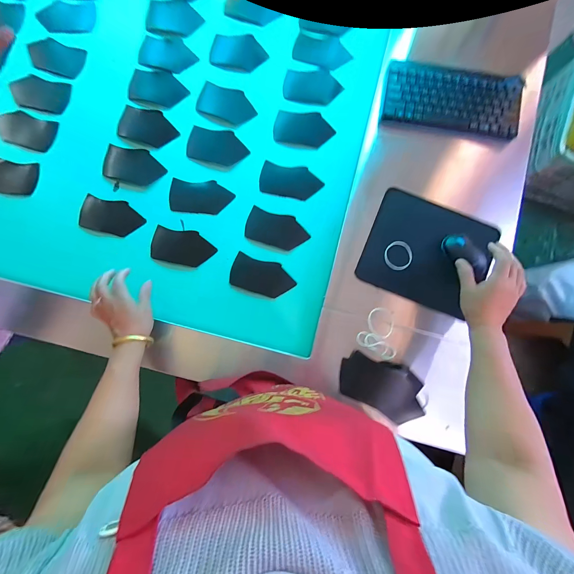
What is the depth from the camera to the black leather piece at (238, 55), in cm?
62.1
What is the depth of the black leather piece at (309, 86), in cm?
61.5
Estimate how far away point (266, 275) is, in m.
0.563
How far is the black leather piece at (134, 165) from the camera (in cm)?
57.9
